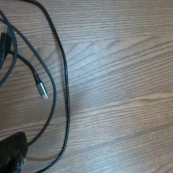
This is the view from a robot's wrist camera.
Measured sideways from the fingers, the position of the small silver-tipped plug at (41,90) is 11 cm to the left.
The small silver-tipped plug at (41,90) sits 26 cm from the camera.
